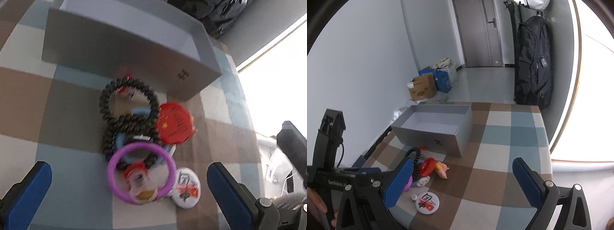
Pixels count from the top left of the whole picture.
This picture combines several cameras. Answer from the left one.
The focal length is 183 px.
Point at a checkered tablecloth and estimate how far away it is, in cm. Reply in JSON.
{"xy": [10, 101], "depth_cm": 12.8}
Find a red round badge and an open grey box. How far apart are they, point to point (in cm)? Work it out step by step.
Red round badge: at (173, 124), depth ≈ 16.6 cm
Open grey box: at (117, 45), depth ≈ 14.4 cm
Difference across the image ≈ 8.5 cm
Depth difference = 16.6 − 14.4 = 2.2 cm
Distance = √(difference across the image² + depth difference²) = √(8.5² + 2.2²) = 8.8 cm
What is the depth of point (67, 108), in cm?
15.0
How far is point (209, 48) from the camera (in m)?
0.198
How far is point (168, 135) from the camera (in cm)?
16.2
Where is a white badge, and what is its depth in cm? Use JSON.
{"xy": [186, 191], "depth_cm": 15.8}
